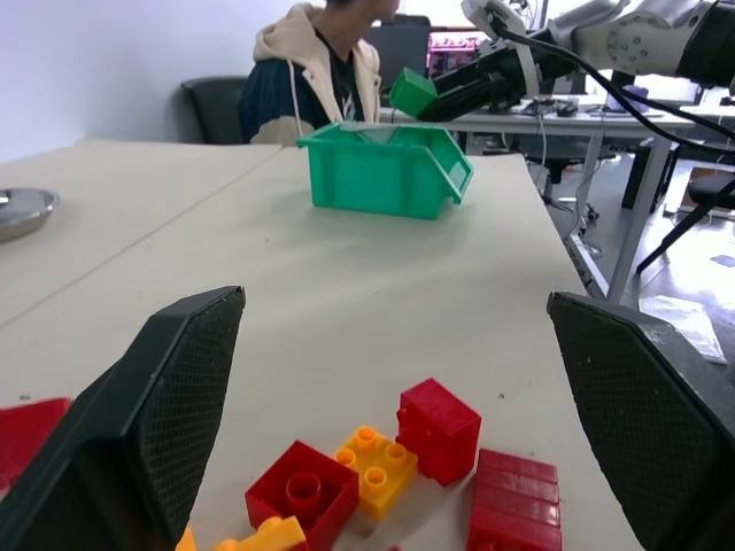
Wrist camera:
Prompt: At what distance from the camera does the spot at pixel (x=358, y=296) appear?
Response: 34.8cm.

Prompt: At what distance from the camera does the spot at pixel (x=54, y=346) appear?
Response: 29.4cm.

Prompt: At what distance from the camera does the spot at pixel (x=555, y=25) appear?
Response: 40.1cm.

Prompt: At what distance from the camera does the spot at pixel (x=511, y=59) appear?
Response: 41.8cm.

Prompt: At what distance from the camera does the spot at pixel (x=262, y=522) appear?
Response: 16.5cm.

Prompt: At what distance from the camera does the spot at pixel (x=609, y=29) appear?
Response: 37.7cm.

